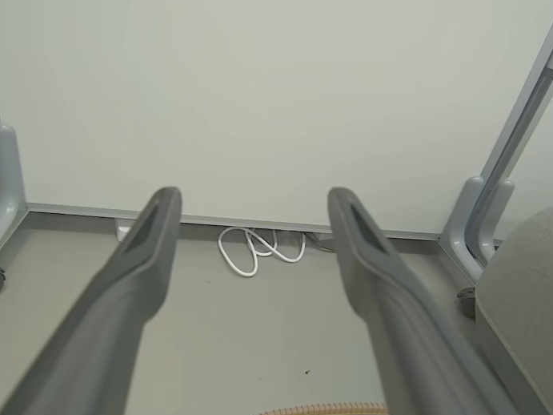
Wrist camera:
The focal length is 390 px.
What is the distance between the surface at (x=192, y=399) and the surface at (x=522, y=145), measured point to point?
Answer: roughly 80.2 cm
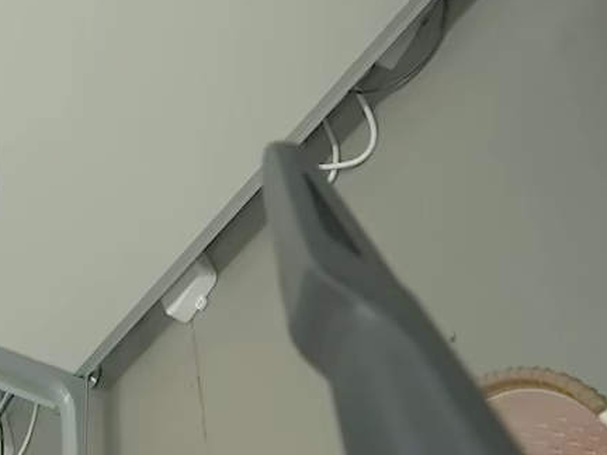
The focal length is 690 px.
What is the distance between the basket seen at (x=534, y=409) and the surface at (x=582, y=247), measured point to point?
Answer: roughly 20.9 cm
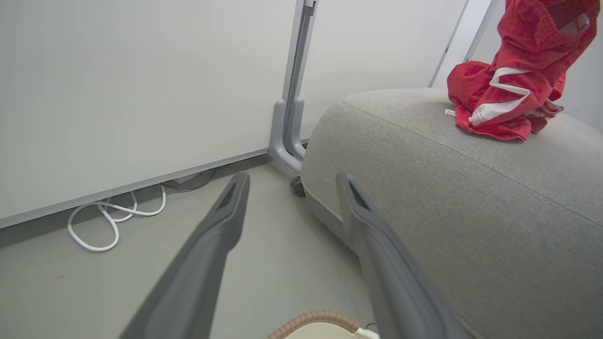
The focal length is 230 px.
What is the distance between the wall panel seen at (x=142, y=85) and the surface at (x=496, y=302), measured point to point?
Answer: roughly 66.7 cm
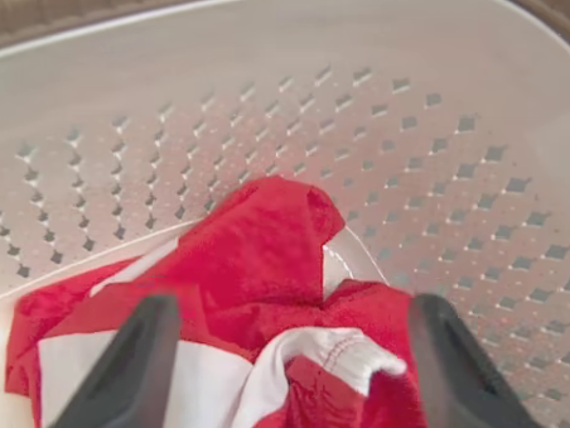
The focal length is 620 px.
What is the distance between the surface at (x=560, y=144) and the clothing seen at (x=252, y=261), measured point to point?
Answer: roughly 11.0 cm
